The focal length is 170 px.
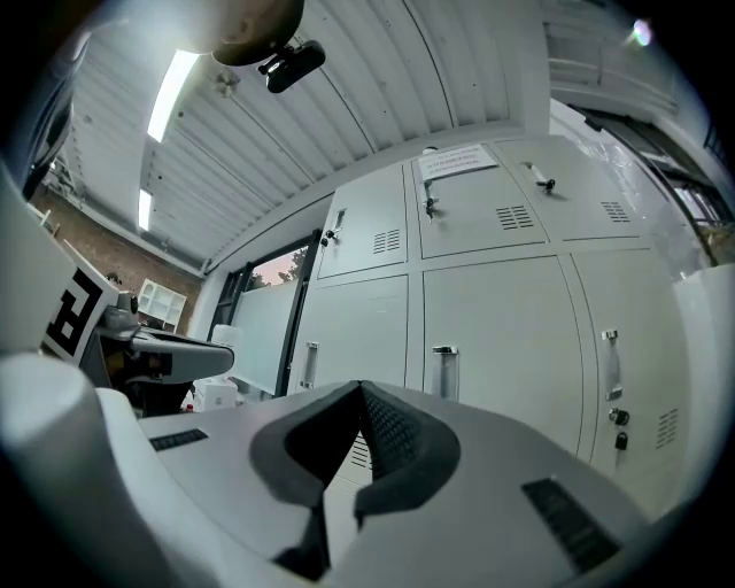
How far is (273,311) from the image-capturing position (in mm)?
1918

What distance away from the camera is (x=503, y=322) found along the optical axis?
0.229 metres

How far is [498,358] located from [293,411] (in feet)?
0.916

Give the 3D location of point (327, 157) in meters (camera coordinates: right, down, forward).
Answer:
(-0.353, -1.329, 1.395)

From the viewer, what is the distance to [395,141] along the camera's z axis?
3.978 ft

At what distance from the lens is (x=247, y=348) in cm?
197.1

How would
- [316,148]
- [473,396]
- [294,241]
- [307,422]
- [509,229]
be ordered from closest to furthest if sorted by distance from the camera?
[307,422] → [473,396] → [509,229] → [316,148] → [294,241]

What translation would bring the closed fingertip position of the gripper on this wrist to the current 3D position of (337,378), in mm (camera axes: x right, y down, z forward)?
(-49, 114, 224)

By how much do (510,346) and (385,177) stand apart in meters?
0.593

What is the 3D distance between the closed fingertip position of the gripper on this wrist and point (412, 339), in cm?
20.8

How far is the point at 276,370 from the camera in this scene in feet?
5.084

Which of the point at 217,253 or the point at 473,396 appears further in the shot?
the point at 217,253

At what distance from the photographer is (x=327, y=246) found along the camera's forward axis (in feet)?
1.702

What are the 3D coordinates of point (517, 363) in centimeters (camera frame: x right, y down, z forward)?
(22.4, 9.9, 19.7)

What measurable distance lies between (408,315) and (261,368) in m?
1.995

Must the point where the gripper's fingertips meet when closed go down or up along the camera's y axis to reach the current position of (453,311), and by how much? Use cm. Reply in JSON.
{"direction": "up", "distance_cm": 2.6}

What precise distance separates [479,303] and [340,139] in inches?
68.97

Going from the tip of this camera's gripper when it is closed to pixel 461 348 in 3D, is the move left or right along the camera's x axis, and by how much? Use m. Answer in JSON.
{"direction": "right", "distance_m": 0.159}

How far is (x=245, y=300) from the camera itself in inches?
97.55

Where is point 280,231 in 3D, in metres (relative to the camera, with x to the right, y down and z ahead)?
(-1.077, -0.831, 2.032)

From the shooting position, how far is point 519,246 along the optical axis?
25.2cm

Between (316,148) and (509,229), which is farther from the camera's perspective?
(316,148)

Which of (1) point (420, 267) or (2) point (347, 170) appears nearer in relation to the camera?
(1) point (420, 267)

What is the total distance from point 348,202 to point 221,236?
3.235 meters

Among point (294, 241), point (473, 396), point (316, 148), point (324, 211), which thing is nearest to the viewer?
point (473, 396)

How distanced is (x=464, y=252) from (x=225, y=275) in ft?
14.085

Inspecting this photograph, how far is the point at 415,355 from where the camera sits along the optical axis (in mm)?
280
